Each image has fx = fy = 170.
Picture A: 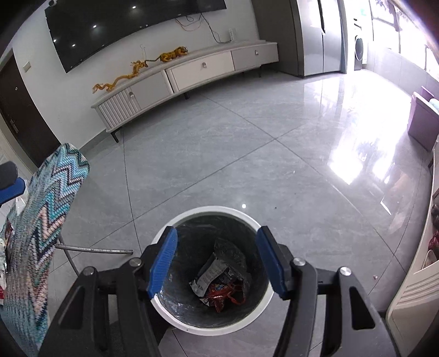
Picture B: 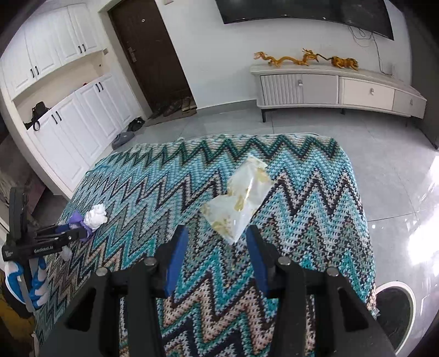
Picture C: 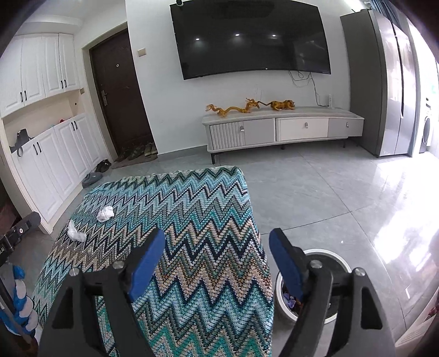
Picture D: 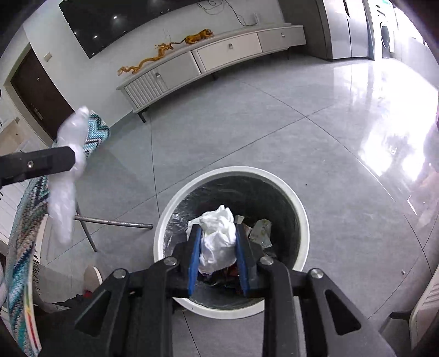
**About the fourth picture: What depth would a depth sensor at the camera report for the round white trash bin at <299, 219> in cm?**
The distance between the lens and the round white trash bin at <299, 219> is 20.6 cm.

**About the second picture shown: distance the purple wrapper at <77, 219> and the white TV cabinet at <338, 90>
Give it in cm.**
Straight-line distance, the purple wrapper at <77, 219> to the white TV cabinet at <338, 90>: 146.6 cm.

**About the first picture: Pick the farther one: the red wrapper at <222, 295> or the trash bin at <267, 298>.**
Of the red wrapper at <222, 295> and the trash bin at <267, 298>, the more distant from the viewpoint is the red wrapper.

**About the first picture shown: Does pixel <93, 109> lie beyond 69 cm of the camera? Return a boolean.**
true

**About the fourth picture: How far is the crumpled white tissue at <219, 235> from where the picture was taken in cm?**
The crumpled white tissue at <219, 235> lies at roughly 10.9 cm from the camera.

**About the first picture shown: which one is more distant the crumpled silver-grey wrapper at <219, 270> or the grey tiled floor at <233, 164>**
Between the grey tiled floor at <233, 164> and the crumpled silver-grey wrapper at <219, 270>, the one that lies farther from the camera is the grey tiled floor.

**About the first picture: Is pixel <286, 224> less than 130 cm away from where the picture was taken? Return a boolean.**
true

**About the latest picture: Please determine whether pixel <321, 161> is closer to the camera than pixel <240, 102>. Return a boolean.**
true

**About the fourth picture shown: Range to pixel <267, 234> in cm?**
The scene depth at pixel <267, 234> is 32.0 cm.

